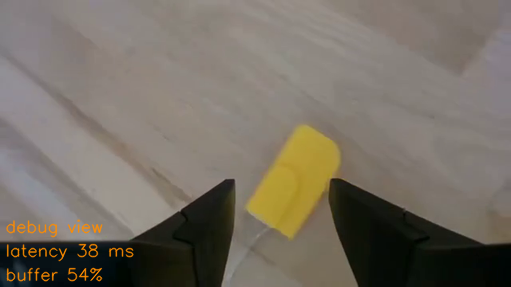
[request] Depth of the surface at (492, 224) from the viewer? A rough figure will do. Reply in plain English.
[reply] From where the picture was taken, the surface at (492, 224) is about 13 centimeters away.
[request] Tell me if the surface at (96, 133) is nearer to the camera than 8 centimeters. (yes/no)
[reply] No.
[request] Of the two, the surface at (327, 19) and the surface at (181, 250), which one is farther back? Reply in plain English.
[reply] Of the surface at (327, 19) and the surface at (181, 250), the one sitting further away is the surface at (327, 19).
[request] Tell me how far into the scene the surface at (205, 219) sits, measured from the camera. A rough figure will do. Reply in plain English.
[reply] The camera's distance to the surface at (205, 219) comes out to 7 centimeters.
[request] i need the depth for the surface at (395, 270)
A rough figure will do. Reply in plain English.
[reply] The depth of the surface at (395, 270) is 6 centimeters.
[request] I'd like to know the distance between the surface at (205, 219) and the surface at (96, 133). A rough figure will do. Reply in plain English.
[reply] Taking depth into account, the surface at (205, 219) and the surface at (96, 133) are 16 centimeters apart.
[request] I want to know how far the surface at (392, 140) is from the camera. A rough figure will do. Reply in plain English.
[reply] From where the picture was taken, the surface at (392, 140) is about 14 centimeters away.
